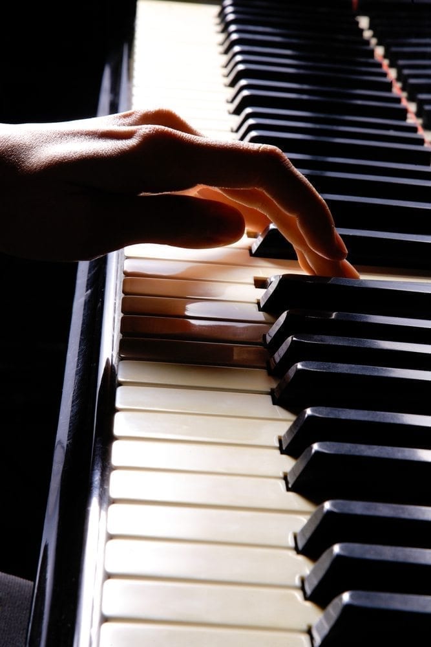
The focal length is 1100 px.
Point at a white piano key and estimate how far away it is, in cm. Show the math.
Position in the image: (207, 605)
Opposite edges: (104, 597), (319, 613)
Apparent span = √((319 − 104)² + (613 − 597)²) = 216 px
Physical span ≈ 5.7 cm
Distance from the camera = focal length × physical span ÷ apparent span = 1100 × 5.7 ÷ 216 = 29.0 cm
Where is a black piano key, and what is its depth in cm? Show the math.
Position in the image: (329, 131)
Opposite edges: (242, 124), (422, 137)
Apparent span = √((422 − 242)² + (137 − 124)²) = 180 px
Physical span ≈ 7.8 cm
Distance from the camera = focal length × physical span ÷ apparent span = 1100 × 7.8 ÷ 180 = 47.7 cm
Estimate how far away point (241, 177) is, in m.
0.38
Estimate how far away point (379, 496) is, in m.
0.32
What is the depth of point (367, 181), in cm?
44.3
